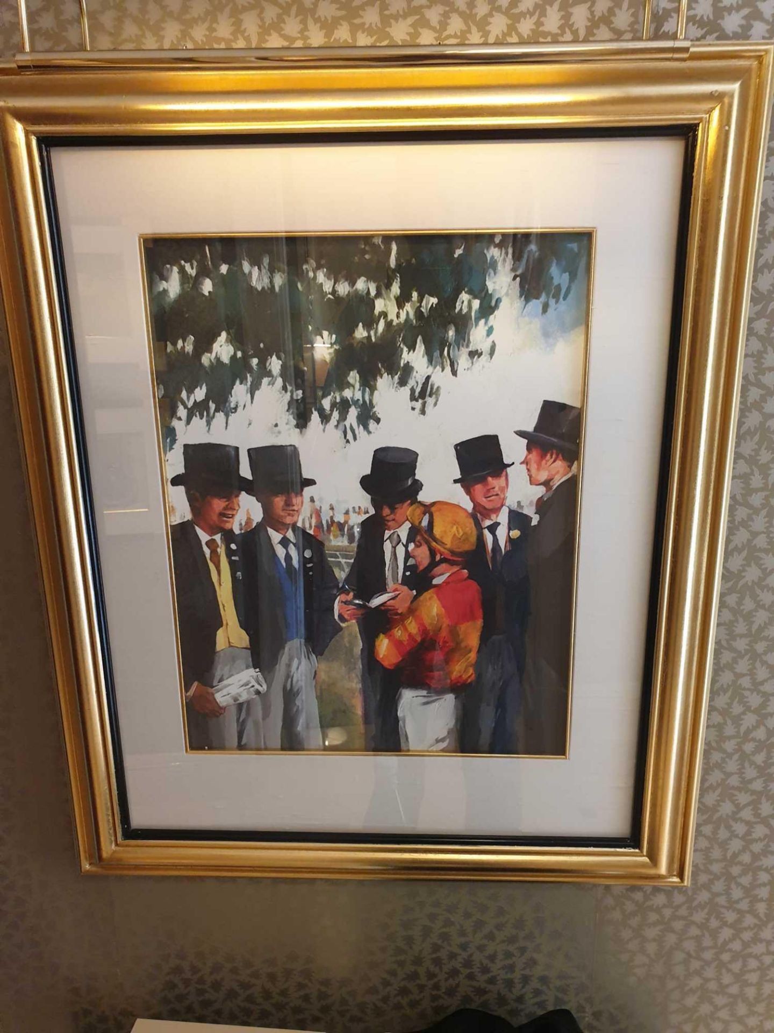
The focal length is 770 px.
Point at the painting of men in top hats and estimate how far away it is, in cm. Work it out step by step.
Pixel: (374, 451)
Edges: (357, 232), (390, 769)
Span in pixels = √((390 − 357)² + (769 − 232)²) = 538 px
True span ≈ 48.0 cm
Distance = focal length × true span / span in pixels = 770 × 48.0 / 538 = 68.7 cm
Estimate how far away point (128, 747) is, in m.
0.759
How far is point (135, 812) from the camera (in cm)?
77.4
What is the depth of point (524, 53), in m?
0.609
